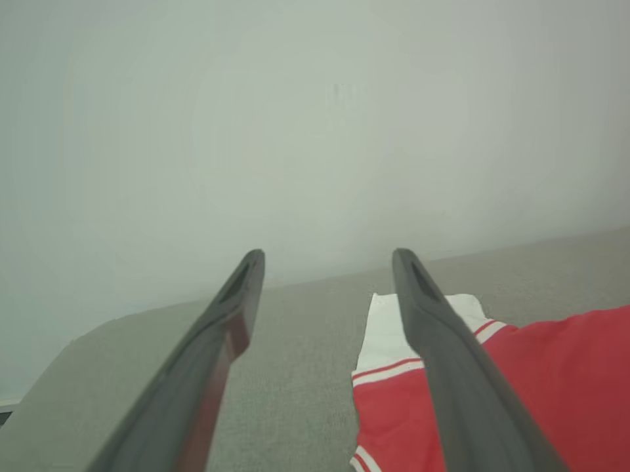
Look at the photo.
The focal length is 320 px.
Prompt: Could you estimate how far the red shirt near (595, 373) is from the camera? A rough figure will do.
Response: 24 centimeters

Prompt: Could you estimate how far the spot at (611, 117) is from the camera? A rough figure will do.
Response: 57 centimeters

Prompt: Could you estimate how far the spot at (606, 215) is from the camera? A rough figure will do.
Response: 66 centimeters

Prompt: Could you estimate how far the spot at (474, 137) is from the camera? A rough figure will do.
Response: 56 centimeters

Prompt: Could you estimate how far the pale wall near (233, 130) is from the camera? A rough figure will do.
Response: 51 centimeters

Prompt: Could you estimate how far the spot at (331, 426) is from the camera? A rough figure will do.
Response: 24 centimeters

